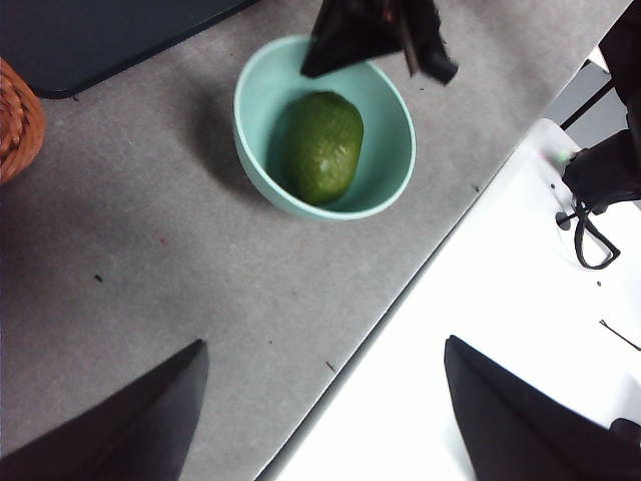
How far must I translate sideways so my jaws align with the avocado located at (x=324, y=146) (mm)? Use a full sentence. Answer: Taken left-right from the claw, the avocado located at (x=324, y=146) is located 4 mm left.
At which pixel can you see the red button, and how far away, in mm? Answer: I'd need a view that shows the red button, and this one doesn't.
